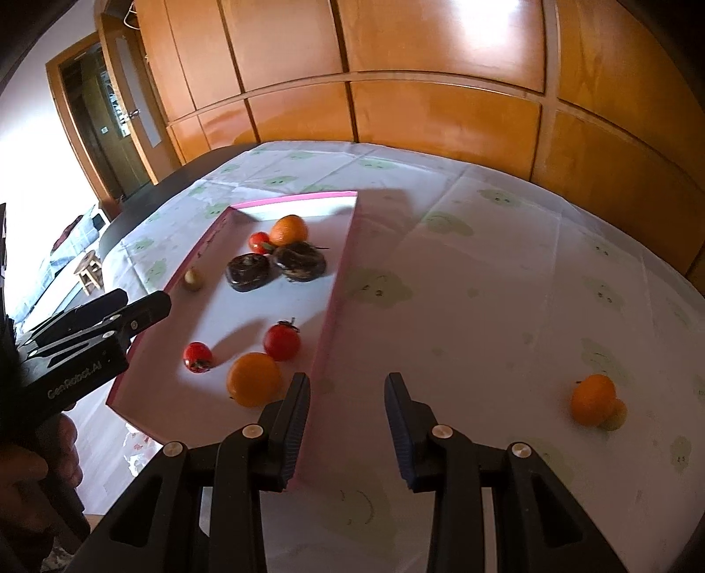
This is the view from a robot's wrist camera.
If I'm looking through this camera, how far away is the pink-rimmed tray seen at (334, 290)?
Approx. 8.2 inches.
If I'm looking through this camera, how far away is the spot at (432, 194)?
Approx. 12.9 inches.
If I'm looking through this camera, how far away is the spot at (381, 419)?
Approx. 6.6 inches.
